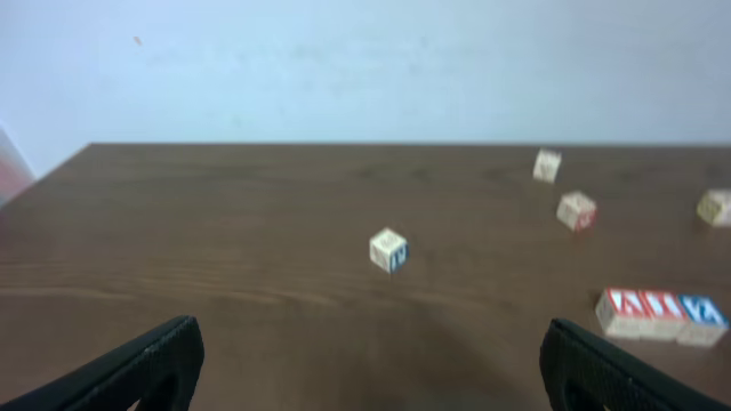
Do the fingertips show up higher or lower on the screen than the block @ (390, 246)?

Lower.

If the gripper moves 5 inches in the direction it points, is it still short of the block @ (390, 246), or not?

Yep.

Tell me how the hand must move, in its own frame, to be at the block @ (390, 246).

Right: 0.9 inches, down: 5.7 inches and forward: 10.8 inches.

